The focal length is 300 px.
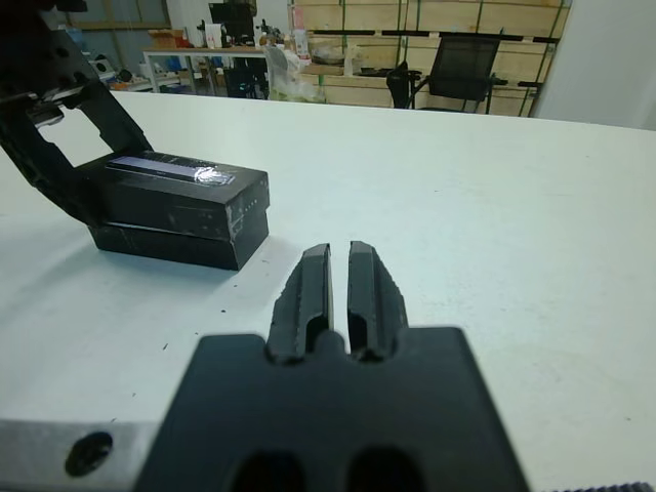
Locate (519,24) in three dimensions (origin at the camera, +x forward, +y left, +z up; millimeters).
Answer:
(2040, -1237, 1639)

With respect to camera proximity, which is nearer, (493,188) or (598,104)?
(493,188)

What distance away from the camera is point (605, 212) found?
10.73 inches

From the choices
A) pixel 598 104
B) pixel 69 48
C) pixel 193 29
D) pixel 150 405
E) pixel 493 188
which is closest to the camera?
pixel 150 405

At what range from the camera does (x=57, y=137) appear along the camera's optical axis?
434 millimetres

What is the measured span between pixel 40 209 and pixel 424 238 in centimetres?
32.5

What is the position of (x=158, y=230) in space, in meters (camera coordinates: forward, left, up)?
(0.190, 0.113, 0.021)

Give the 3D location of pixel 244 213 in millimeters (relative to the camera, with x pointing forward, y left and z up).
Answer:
(192, 60, 31)

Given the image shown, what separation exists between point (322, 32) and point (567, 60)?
6.034ft

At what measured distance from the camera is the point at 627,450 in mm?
113

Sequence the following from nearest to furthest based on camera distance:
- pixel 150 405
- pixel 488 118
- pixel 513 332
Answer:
pixel 150 405 → pixel 513 332 → pixel 488 118

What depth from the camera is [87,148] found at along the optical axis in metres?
0.39

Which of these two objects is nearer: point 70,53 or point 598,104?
point 70,53

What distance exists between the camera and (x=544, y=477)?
0.348 feet

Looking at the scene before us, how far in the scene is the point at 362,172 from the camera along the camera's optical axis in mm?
341

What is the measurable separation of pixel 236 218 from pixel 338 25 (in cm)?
296.7

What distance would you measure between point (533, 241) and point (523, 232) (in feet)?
0.04

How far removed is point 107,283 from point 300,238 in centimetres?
12.4

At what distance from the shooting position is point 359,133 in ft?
1.55

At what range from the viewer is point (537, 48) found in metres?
2.08

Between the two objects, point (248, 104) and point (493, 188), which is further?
point (248, 104)

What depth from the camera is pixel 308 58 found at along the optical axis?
8.661 ft

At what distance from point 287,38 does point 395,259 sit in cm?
323.7
